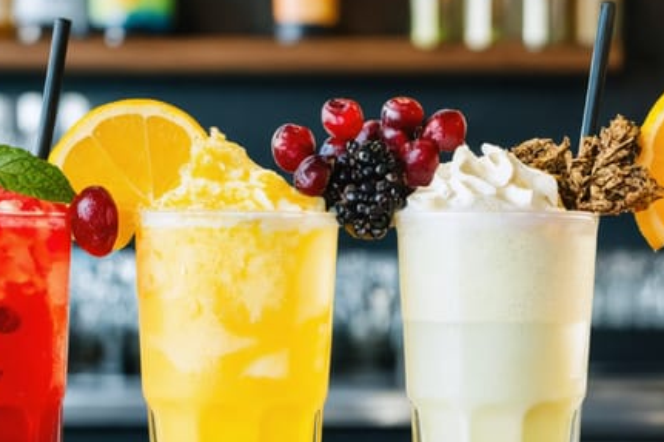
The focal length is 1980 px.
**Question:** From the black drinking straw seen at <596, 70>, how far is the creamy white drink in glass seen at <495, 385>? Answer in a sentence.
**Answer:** The distance separating the black drinking straw seen at <596, 70> and the creamy white drink in glass seen at <495, 385> is roughly 122 mm.

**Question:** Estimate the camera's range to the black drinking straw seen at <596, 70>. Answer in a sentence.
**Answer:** The picture puts the black drinking straw seen at <596, 70> at a depth of 725 mm.

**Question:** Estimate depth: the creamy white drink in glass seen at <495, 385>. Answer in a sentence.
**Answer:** The creamy white drink in glass seen at <495, 385> is at a depth of 710 mm.

